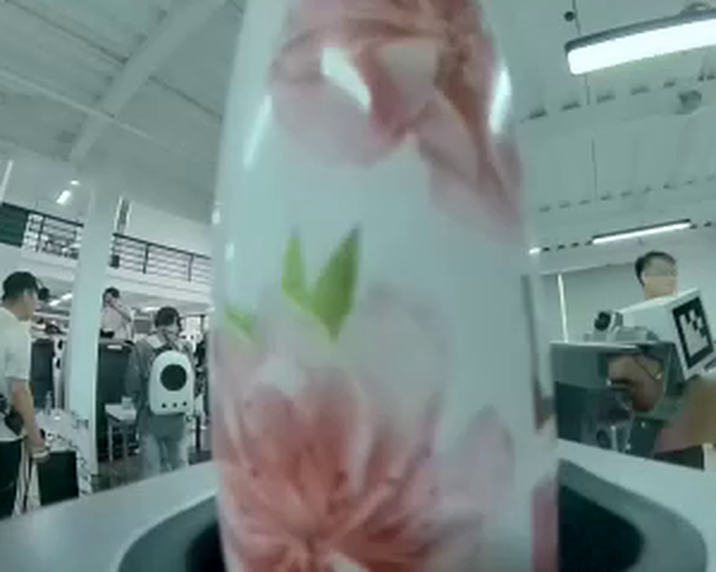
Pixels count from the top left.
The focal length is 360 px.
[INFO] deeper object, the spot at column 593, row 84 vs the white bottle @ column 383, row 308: the spot at column 593, row 84
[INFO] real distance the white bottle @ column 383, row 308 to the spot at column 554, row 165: 3.5 m
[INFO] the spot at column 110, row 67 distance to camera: 1.8 m
